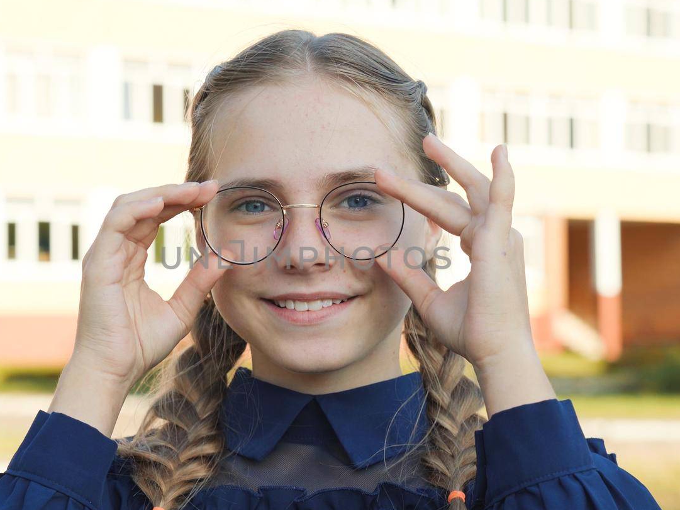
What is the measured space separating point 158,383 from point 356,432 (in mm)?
715

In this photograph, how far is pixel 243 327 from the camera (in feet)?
7.16

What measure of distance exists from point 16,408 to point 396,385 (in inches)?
421

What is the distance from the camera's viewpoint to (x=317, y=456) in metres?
2.21

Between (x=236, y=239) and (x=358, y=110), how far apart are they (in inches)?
15.5

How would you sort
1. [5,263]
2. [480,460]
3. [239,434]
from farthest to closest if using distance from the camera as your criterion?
1. [5,263]
2. [239,434]
3. [480,460]

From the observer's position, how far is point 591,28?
74.9 ft

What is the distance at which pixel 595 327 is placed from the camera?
24.0 m

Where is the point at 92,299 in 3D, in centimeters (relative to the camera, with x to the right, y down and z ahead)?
(-52, 9, 210)

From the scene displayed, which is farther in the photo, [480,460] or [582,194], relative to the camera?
[582,194]

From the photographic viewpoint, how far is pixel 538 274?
72.9 feet

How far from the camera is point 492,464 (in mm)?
1882

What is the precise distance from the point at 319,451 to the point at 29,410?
1048cm

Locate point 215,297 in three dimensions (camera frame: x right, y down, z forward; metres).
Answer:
(-0.28, 0.10, 2.28)

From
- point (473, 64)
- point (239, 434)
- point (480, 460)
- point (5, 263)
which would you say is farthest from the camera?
point (473, 64)

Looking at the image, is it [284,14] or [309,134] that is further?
[284,14]

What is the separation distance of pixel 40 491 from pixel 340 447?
0.64 m

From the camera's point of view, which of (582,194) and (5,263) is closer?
(5,263)

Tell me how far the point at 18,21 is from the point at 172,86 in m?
3.02

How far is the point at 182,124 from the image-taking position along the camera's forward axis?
1898cm

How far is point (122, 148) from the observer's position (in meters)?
18.6

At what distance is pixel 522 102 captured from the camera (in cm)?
2211

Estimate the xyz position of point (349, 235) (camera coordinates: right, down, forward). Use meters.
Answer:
(0.02, -0.04, 2.17)
